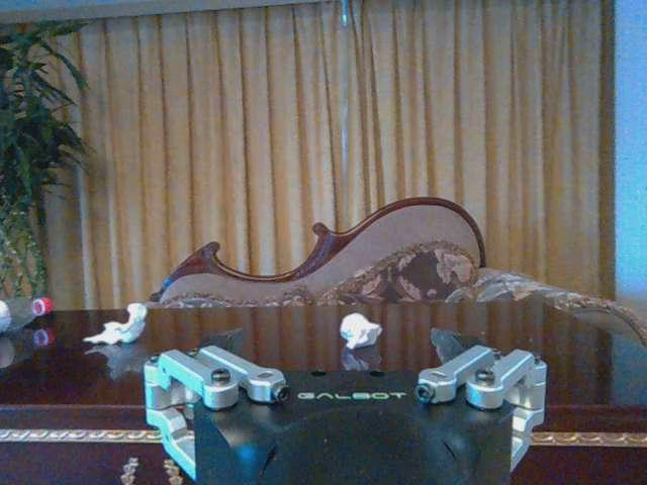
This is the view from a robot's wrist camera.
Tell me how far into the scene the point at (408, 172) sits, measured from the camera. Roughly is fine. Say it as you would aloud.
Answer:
Two hundred forty-eight centimetres
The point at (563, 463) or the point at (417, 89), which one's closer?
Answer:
The point at (563, 463)
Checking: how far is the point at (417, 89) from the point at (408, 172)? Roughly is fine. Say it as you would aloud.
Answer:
Fifty-one centimetres
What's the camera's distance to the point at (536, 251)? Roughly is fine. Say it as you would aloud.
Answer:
Two hundred forty-five centimetres
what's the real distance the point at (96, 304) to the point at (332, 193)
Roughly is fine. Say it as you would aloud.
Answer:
One hundred seventy-one centimetres
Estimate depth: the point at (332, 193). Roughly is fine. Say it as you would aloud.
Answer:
Two hundred forty-five centimetres
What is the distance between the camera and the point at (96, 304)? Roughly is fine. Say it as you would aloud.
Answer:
Two hundred sixty centimetres
